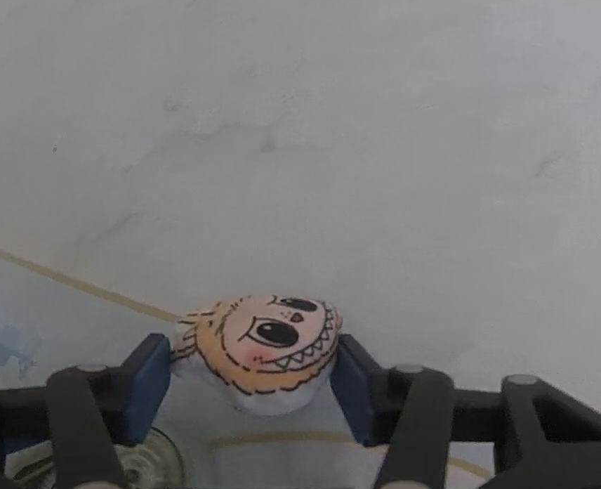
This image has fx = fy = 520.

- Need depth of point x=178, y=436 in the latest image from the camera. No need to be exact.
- 18 centimeters
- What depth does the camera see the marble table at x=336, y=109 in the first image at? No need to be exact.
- 25 centimeters
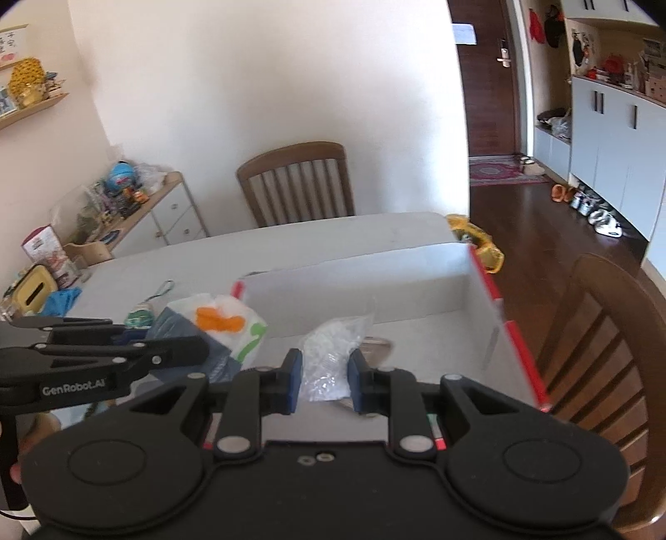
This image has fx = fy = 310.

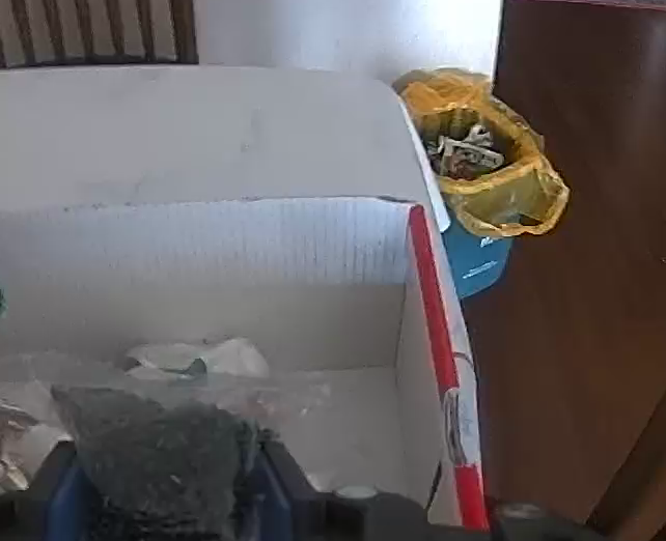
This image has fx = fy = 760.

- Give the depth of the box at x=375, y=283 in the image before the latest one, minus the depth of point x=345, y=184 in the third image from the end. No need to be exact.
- 14 centimeters
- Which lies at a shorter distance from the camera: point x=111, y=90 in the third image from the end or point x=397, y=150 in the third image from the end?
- point x=397, y=150 in the third image from the end
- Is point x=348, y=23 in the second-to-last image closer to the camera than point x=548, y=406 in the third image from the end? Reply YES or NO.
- NO
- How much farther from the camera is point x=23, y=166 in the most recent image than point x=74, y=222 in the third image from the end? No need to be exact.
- 28 centimeters
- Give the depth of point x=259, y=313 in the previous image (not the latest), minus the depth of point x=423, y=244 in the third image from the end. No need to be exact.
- 19 centimeters
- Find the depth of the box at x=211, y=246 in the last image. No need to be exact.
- 32 centimeters
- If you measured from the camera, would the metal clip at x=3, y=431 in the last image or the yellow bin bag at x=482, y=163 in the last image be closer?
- the metal clip
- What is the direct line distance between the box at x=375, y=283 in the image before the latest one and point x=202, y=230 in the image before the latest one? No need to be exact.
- 132 centimeters
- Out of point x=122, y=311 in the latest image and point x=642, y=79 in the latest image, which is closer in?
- point x=122, y=311 in the latest image
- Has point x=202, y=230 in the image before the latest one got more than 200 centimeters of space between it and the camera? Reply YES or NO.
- NO
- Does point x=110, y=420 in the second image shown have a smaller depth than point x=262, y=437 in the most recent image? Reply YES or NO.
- YES
